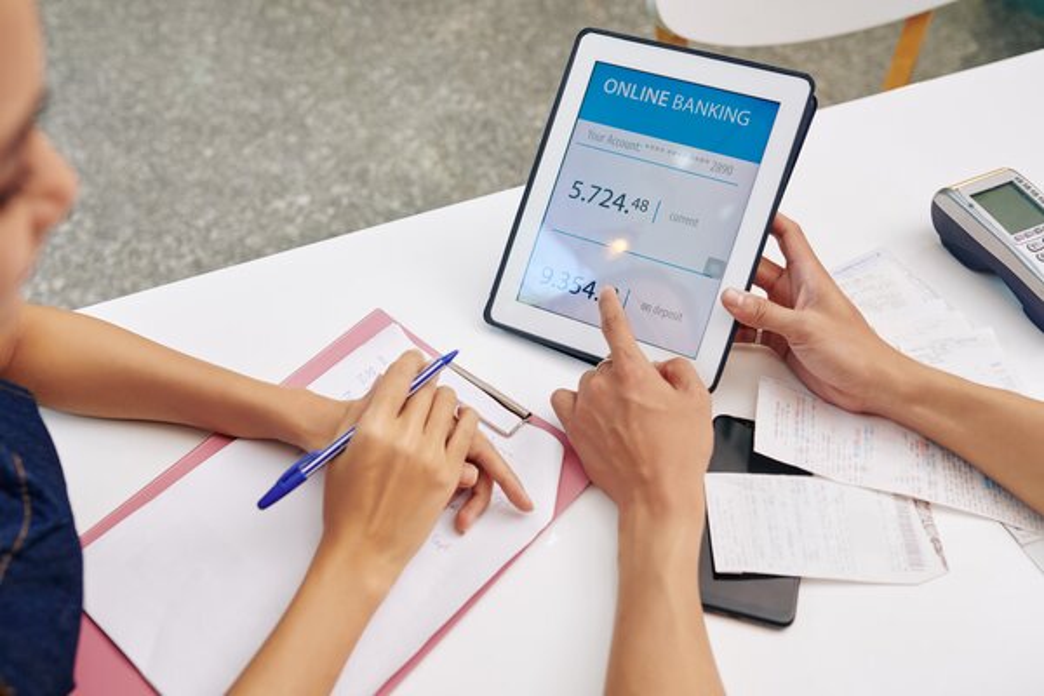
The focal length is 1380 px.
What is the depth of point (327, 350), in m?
0.943
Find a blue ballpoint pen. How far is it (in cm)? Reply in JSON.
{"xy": [338, 444], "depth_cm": 84.9}
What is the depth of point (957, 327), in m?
0.971
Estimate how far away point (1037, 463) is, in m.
0.881
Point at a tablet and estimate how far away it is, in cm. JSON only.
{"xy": [649, 197], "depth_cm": 92.9}
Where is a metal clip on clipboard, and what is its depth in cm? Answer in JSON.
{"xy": [500, 399], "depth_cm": 91.9}
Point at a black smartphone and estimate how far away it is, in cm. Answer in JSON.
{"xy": [745, 587], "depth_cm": 84.3}
